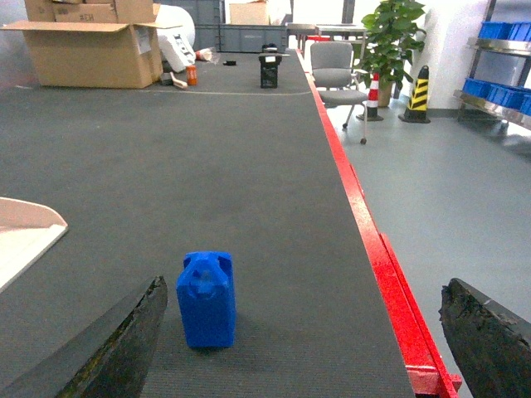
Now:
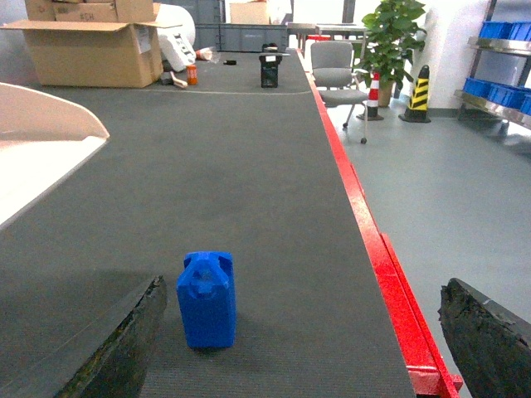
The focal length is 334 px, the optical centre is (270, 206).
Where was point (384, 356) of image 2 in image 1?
[383, 356]
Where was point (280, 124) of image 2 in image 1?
[280, 125]
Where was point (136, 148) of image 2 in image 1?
[136, 149]
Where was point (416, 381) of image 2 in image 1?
[415, 380]
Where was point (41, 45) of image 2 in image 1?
[41, 45]
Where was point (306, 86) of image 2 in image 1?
[306, 87]
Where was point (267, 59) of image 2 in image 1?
[267, 59]
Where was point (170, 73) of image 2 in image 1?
[170, 74]
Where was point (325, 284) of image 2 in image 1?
[325, 284]
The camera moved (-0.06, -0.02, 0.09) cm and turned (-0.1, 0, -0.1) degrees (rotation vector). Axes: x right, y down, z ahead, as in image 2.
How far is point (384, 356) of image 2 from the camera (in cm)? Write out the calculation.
Match in image 1: (383, 356)
Lens distortion: small
Without the rotation = (383, 356) rotated by (0.1, 0, 0.1) degrees = (383, 355)
Shift in x = 383 - 384 = -1 px, too small to triangulate
Depth ≈ 31.8 cm
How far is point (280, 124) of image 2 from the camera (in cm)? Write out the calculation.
Match in image 1: (280, 125)
Lens distortion: small
Without the rotation = (280, 125) rotated by (0.1, 0, 0.1) degrees = (280, 124)
Shift in x = 280 - 280 = 0 px, too small to triangulate
Depth ≈ 99.9 cm
